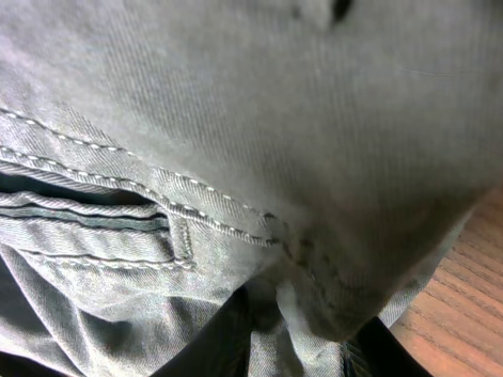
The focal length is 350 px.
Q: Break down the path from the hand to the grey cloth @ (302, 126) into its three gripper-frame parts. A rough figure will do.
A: Right: 0 inches; up: 2 inches; forward: 0 inches.
